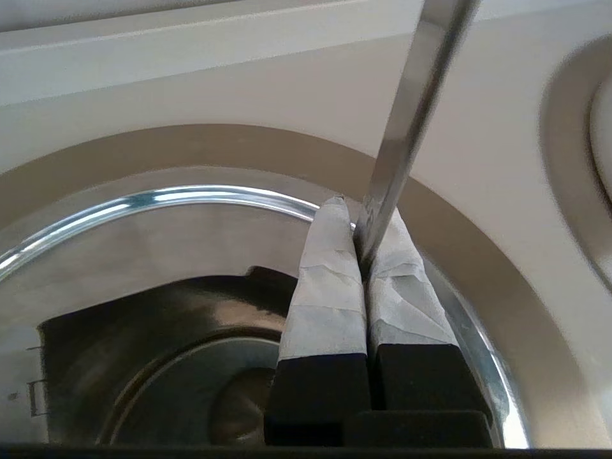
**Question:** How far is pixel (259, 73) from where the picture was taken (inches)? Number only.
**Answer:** 8.4

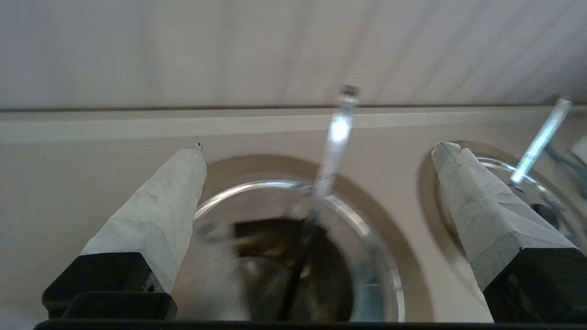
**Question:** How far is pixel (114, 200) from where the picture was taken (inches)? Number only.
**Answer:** 11.6

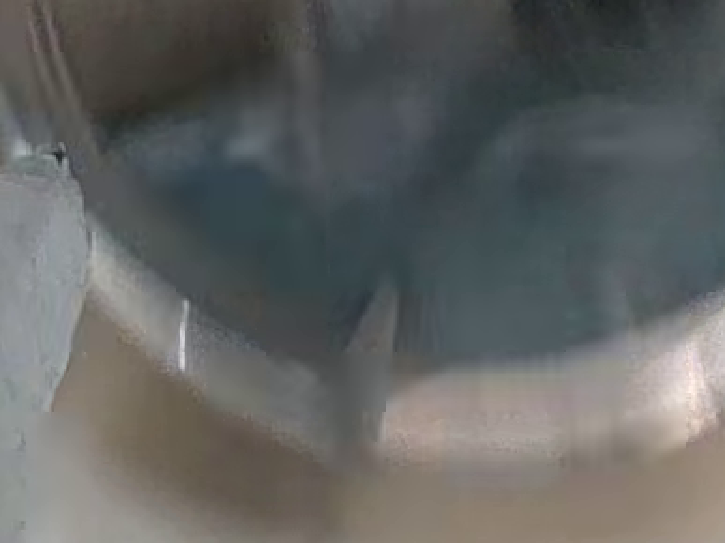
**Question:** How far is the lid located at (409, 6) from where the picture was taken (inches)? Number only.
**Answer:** 12.5

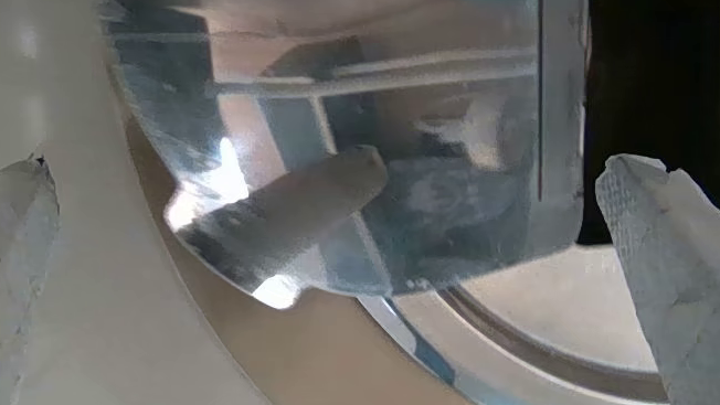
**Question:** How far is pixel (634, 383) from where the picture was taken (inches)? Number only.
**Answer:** 7.9

